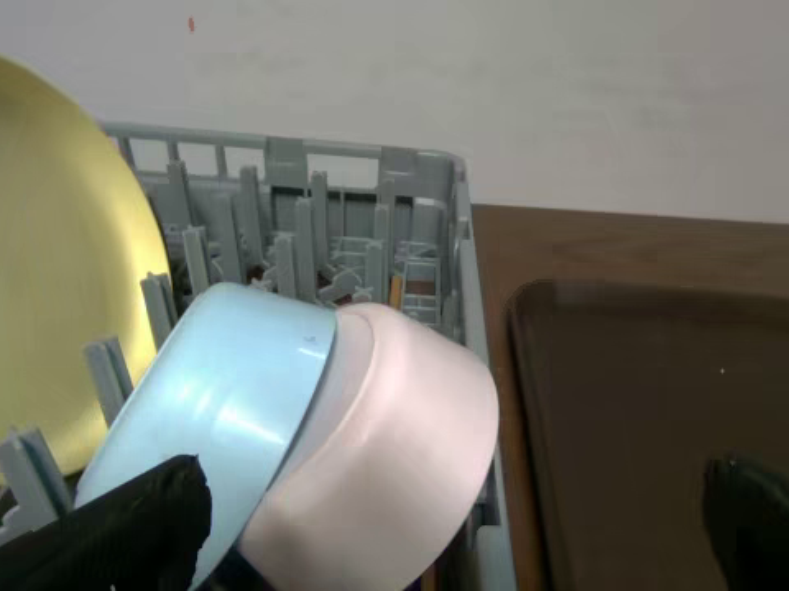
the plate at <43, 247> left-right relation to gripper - Left
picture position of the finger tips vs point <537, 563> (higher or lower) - Higher
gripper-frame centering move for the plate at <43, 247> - 0.204m left, then 0.022m down
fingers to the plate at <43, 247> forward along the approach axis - 0.177m
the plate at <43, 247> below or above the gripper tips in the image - Above
